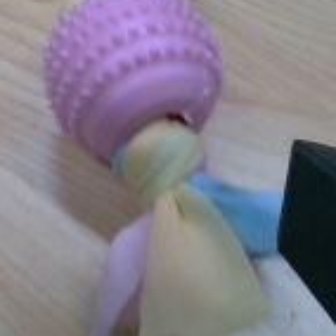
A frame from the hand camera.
What depth would a depth sensor at the camera report for the ball located at x=131, y=79? No need to be exact.

14 cm, roughly.

What's the camera's distance to the spot at pixel x=166, y=126? No need to be exact.

Around 15 cm.

Tell me how far into the scene the spot at pixel x=230, y=121 sits, measured from the camera. No need to be exact.

I'd estimate 20 cm.

How far does the ball located at x=131, y=79 sit from the spot at pixel x=289, y=8? No need to be exact.

Best guess: 12 cm.

I'm trying to tell which is farther from the camera, the spot at pixel x=289, y=8 or the spot at pixel x=117, y=211.

the spot at pixel x=289, y=8

